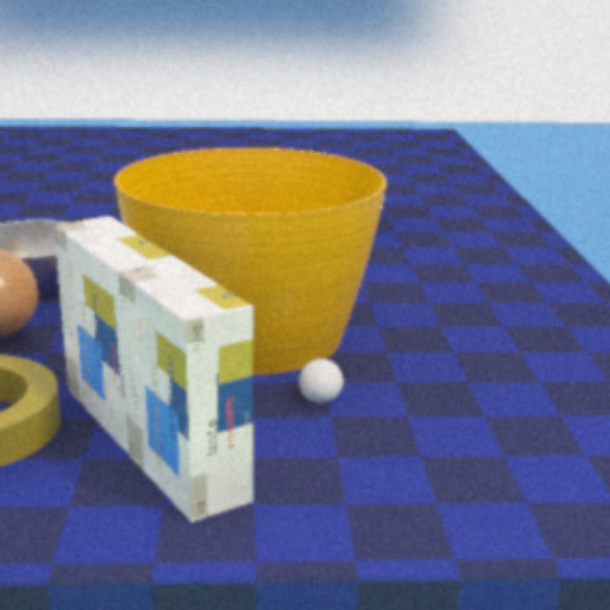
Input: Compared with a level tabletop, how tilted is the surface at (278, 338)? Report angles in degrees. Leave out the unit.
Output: 75
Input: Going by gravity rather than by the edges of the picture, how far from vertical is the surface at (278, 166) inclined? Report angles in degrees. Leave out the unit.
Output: 7
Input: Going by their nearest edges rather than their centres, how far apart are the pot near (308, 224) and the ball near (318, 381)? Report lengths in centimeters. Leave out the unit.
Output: 2.8
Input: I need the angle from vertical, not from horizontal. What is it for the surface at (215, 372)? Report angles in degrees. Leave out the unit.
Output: 0
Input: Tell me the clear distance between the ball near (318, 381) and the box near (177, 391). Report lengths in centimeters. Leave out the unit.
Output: 8.6
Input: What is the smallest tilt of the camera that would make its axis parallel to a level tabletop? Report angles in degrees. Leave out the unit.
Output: 22
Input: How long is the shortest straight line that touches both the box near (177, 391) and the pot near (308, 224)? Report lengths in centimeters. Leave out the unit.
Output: 2.2
